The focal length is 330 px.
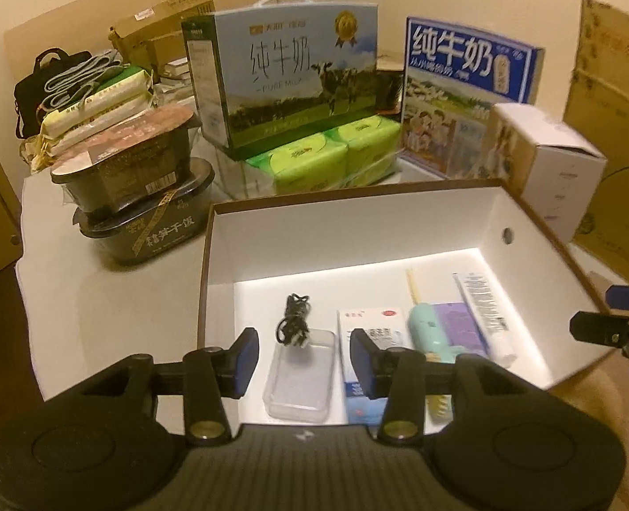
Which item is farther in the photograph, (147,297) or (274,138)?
(274,138)

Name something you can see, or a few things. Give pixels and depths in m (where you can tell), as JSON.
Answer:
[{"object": "coiled black cable", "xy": [293, 322]}, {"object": "clear case", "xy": [300, 384]}, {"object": "medicine box", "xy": [371, 328]}, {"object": "hand cream tube", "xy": [484, 315], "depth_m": 0.337}]

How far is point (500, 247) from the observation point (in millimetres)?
376

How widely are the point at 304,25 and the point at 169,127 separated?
0.220 meters

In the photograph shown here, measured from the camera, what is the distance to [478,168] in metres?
0.452

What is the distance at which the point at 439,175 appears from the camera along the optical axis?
56.8cm

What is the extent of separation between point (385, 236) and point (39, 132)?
1286mm

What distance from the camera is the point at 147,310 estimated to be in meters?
0.364

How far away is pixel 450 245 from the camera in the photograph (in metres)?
0.414

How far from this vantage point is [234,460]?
51 mm

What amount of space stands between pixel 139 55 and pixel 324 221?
1136mm

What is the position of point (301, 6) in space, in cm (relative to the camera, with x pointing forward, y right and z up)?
(33.9, -1.4, 32.2)

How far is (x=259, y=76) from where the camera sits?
36.9cm

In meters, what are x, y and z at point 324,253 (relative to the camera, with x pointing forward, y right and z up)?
(0.383, 0.011, 0.003)

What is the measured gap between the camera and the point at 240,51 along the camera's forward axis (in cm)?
33.1

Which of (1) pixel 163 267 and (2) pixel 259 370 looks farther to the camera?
(1) pixel 163 267

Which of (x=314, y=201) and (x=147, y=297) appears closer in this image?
(x=314, y=201)

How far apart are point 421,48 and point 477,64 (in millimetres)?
103
